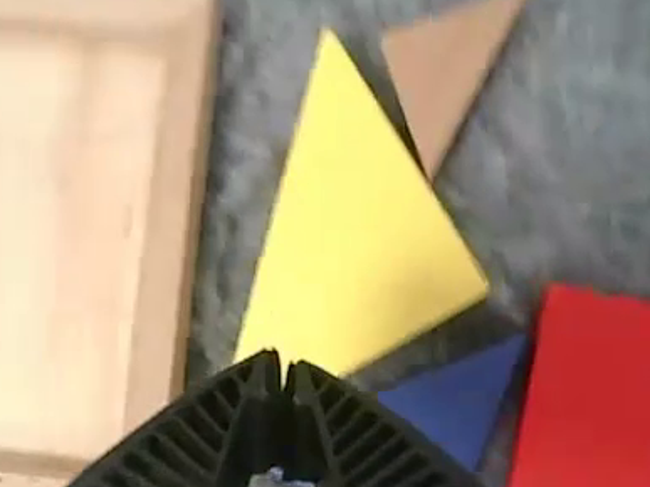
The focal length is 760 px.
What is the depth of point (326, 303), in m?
0.17
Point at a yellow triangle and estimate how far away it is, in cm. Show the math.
Location: (366, 264)
Edges: (277, 193), (465, 245)
Span in the image = sqrt((465 - 277)**2 + (245 - 193)**2) = 195 px
True span ~ 4.3 cm
Distance from the camera = focal length * true span / span in the image = 760 * 4.3 / 195 = 16.8 cm
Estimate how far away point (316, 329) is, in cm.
16.5
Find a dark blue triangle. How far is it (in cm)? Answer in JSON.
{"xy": [452, 400], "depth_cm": 16.0}
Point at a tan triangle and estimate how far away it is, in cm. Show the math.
Location: (437, 56)
Edges: (385, 35), (479, 84)
Span in the image = sqrt((479 - 385)**2 + (84 - 35)**2) = 106 px
True span ~ 2.4 cm
Distance from the camera = focal length * true span / span in the image = 760 * 2.4 / 106 = 17.2 cm
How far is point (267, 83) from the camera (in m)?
0.18
